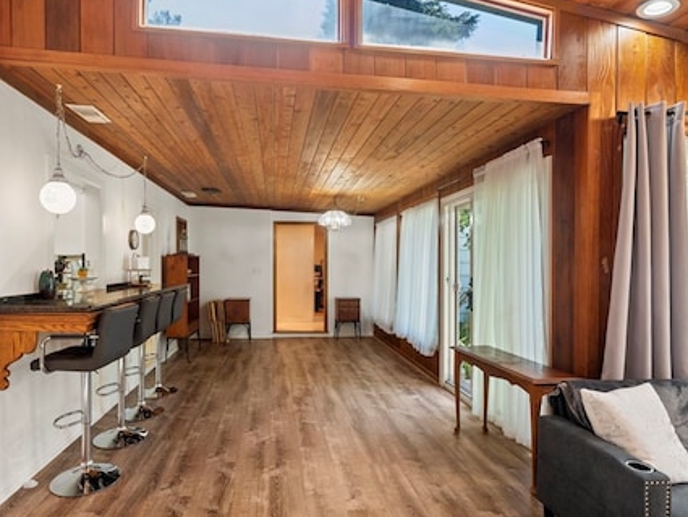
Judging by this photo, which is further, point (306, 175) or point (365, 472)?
point (306, 175)

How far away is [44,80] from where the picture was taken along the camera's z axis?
7.34 feet

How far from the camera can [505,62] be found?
8.97 feet

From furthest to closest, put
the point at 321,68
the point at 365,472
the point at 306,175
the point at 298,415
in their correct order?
the point at 306,175 → the point at 298,415 → the point at 365,472 → the point at 321,68

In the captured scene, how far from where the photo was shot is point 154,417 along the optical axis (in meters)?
3.70

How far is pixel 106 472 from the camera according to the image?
262cm

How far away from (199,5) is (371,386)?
409 centimetres

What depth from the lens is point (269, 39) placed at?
2.38m

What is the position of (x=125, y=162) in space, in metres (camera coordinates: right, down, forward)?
(-2.19, -0.96, 4.01)

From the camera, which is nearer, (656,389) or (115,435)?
(656,389)

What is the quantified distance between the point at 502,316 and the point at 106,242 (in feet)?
11.6

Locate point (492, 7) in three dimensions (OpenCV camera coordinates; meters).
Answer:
(0.93, -1.60, 2.79)

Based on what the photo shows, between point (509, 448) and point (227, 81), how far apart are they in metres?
3.28

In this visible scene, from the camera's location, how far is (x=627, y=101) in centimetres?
293

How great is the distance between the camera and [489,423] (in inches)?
155

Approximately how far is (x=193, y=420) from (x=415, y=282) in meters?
3.35

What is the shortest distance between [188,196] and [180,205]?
0.31 meters

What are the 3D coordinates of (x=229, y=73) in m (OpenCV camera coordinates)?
(-0.65, -1.04, 2.30)

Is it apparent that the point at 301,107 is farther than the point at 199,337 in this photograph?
No

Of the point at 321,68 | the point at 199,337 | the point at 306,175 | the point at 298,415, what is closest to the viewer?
the point at 321,68

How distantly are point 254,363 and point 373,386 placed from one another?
1.76 metres

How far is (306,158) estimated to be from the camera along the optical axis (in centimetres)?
406

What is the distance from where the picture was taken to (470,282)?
4779 mm
